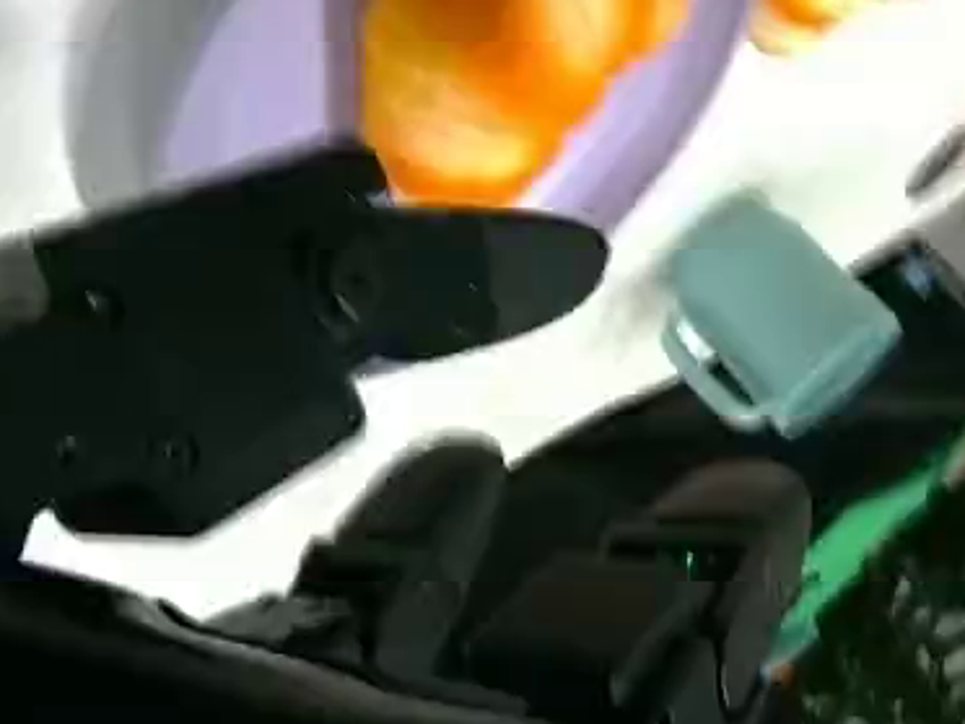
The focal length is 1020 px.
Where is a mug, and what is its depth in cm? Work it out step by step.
Pixel: (779, 315)
Endpoints: (698, 393), (826, 254)
Size in pixels = sqrt((826 - 698)^2 + (393 - 254)^2) = 189 px
Physical size ≈ 9.0 cm
Distance = focal length * physical size / size in pixels = 1020 * 9.0 / 189 = 48.6 cm
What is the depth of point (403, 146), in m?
0.249
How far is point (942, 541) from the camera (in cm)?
390.5
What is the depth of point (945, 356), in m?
1.128
